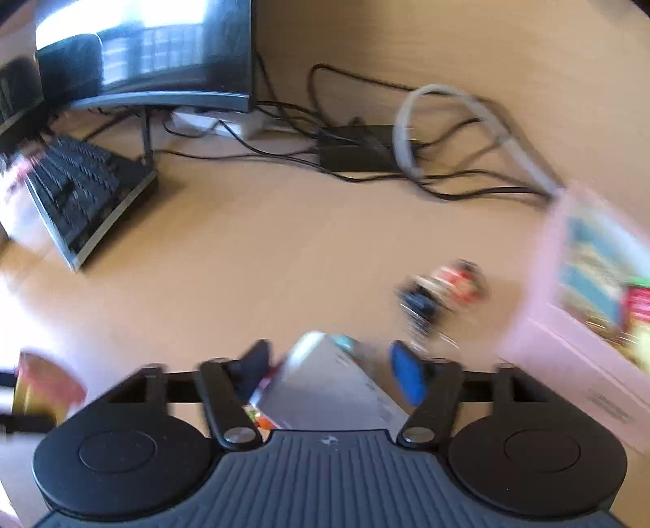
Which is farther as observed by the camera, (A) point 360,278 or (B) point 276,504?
(A) point 360,278

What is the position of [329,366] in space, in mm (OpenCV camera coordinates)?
(1, 36, 116)

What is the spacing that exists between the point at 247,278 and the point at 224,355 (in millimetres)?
65

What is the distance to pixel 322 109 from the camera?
0.362m

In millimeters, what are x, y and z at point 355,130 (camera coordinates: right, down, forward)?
(30, -162, 314)

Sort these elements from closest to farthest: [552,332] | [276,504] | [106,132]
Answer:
1. [276,504]
2. [552,332]
3. [106,132]

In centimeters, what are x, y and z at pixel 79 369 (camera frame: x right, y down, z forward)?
(-19.6, 7.4, 17.2)

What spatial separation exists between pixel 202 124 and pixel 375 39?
277 mm

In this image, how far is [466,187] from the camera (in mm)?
312

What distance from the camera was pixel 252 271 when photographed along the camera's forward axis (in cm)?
23.5

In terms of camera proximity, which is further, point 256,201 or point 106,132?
point 106,132

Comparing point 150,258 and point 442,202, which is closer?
point 150,258

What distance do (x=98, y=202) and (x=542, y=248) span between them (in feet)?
1.410

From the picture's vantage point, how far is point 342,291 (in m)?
0.225

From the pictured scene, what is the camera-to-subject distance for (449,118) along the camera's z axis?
293 millimetres

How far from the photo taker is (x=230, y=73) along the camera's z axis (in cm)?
22.2

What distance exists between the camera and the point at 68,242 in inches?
8.61

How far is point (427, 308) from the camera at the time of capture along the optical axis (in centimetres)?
19.1

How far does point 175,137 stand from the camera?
1.296ft

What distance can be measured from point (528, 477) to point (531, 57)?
1.108 ft

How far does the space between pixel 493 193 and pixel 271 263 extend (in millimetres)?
261

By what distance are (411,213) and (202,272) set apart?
197mm

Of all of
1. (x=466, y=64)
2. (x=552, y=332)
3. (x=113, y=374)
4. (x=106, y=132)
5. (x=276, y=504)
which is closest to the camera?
(x=276, y=504)
